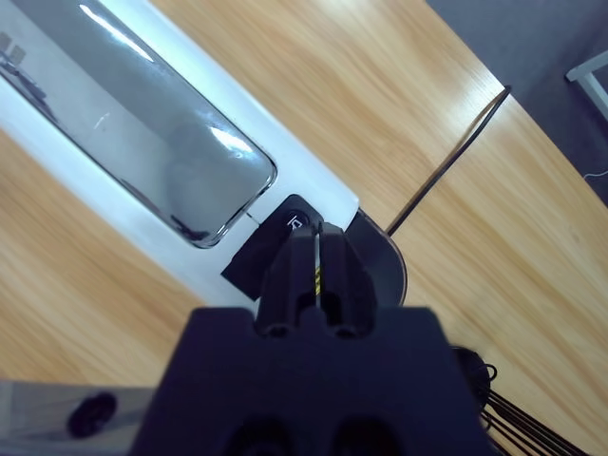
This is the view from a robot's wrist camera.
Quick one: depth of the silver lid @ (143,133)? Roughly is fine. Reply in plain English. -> Relative to the camera, the silver lid @ (143,133) sits at a depth of 11 cm.
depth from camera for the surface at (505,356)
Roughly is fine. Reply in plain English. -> The range from the camera to the surface at (505,356) is 39 cm.
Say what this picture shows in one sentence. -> A dark robot gripper is held over a white object with a shiny silver panel and a black end, on a light wooden table.
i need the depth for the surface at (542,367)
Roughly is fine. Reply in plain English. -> In camera coordinates, the surface at (542,367) has a depth of 39 cm.
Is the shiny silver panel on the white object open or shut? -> It looks shut.
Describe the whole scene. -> A dark gripper reaches in from the bottom of the view, over a wooden table with a light grain. Beneath it is a long white object with a reflective silver panel and a black section at one end, and a dark cable runs across the table to its edge. Grey floor is visible past the table, and some thin dark rods or wires are at the lower right.
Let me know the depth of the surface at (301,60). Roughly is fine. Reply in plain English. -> The surface at (301,60) has a depth from the camera of 34 cm.
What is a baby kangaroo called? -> A joey.
